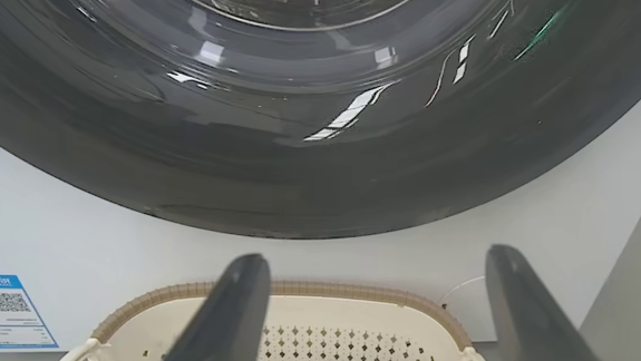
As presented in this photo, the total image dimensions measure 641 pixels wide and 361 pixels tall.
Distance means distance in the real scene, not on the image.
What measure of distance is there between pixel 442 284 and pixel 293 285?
12.8cm

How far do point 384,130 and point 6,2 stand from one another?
0.21 meters

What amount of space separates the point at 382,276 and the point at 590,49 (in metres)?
0.25

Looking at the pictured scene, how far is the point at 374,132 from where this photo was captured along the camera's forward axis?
0.33 m

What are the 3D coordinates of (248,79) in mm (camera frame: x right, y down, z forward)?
(-44, -62, 346)

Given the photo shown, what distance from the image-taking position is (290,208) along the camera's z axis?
1.172ft

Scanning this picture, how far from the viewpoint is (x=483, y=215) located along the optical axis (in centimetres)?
41.2

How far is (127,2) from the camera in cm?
32.2

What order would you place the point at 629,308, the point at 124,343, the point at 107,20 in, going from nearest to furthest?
the point at 107,20 < the point at 124,343 < the point at 629,308

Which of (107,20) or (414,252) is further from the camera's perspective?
(414,252)

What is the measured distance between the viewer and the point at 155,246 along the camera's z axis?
0.43 m

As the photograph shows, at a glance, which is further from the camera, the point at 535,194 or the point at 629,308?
the point at 629,308

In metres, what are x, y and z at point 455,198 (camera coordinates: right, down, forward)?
(0.086, 0.012, 0.343)

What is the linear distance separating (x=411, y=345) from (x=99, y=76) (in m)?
0.30

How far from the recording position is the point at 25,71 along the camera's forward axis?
1.028 feet

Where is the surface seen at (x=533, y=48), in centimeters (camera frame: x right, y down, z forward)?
(11.9, -7.3, 29.4)

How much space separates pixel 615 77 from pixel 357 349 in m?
0.30

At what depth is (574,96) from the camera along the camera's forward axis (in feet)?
0.97

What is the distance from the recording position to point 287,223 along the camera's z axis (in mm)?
365

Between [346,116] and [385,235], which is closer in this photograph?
[346,116]

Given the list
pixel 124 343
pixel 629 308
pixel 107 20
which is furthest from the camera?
pixel 629 308

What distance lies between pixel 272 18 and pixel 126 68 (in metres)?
0.09

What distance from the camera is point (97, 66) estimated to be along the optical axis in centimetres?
32.0
